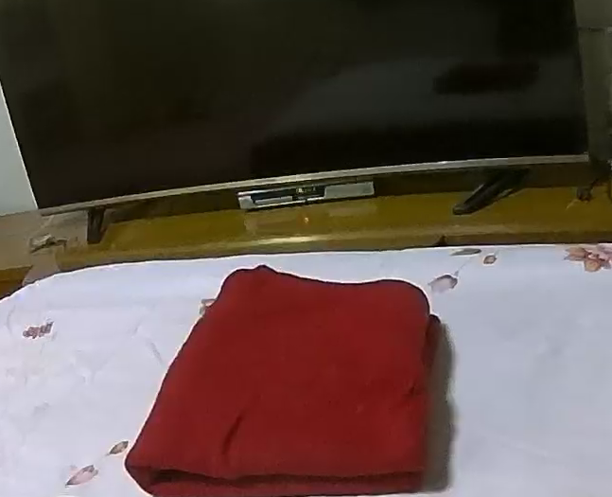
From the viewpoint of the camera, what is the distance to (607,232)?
0.977 metres

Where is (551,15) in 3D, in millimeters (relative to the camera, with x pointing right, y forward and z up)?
(382, 1028, 378)

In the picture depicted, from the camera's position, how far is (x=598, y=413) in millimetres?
450

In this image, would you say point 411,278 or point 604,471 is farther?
point 411,278

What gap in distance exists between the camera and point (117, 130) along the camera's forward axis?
4.511 feet

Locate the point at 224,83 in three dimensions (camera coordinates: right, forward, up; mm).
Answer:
(-148, 1262, 303)

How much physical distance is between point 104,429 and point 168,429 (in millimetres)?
100

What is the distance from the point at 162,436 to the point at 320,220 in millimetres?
818

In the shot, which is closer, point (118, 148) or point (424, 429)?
point (424, 429)

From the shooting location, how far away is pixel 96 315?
2.553 feet

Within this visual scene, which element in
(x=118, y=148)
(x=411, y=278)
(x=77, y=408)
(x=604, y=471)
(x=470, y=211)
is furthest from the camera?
(x=118, y=148)

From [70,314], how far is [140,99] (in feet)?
2.145

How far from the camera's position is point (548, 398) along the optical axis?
1.567ft

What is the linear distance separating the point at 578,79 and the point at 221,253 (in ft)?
2.233

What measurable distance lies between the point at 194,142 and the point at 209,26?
9.02 inches

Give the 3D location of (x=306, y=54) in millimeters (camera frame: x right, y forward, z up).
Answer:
(-2, 1193, 338)

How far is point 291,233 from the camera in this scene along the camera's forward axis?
4.045 feet

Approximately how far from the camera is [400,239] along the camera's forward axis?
1.118 m

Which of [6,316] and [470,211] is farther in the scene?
[470,211]

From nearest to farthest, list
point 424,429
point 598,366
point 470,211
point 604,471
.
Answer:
point 604,471 → point 424,429 → point 598,366 → point 470,211

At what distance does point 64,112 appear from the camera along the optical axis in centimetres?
139.9

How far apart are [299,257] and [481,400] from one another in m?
0.390

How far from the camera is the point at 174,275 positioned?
2.769ft
